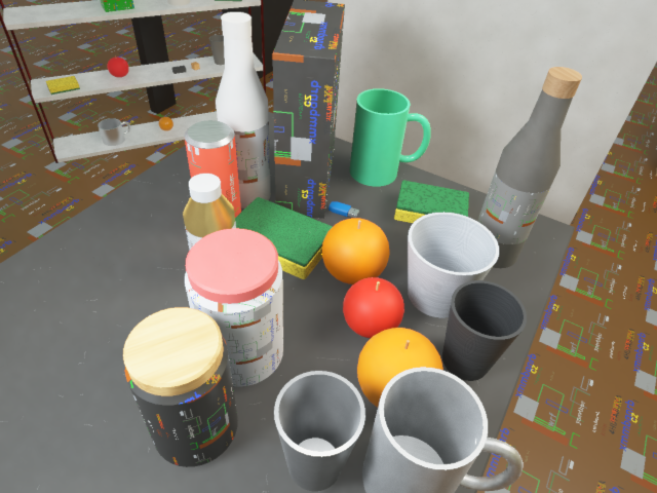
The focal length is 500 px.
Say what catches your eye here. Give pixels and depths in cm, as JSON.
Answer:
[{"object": "mug", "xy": [382, 137], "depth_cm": 64.5}, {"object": "cup", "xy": [450, 253], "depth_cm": 56.0}, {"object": "bottle", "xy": [244, 109], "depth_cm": 55.4}]

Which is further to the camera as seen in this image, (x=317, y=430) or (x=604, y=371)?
(x=604, y=371)

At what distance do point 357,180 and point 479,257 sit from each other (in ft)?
0.776

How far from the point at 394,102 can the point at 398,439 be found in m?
0.438

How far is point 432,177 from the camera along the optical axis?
725 millimetres

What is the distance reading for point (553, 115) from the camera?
0.473 metres

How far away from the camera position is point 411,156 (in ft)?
2.305

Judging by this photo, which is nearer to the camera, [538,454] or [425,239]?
[425,239]

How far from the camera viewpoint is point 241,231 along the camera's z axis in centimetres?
42.0

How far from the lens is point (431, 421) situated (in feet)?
1.342

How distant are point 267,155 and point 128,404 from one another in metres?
0.323

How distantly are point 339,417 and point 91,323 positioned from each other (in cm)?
28.0

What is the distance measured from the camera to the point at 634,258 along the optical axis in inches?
69.90

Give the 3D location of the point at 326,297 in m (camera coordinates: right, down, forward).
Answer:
(-0.002, 0.056, 0.551)

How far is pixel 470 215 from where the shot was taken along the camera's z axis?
2.191 ft

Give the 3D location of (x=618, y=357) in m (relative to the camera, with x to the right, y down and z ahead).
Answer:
(0.854, 0.328, 1.463)

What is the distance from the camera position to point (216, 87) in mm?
2500

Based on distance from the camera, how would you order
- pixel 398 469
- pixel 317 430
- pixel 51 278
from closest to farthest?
pixel 398 469 → pixel 317 430 → pixel 51 278
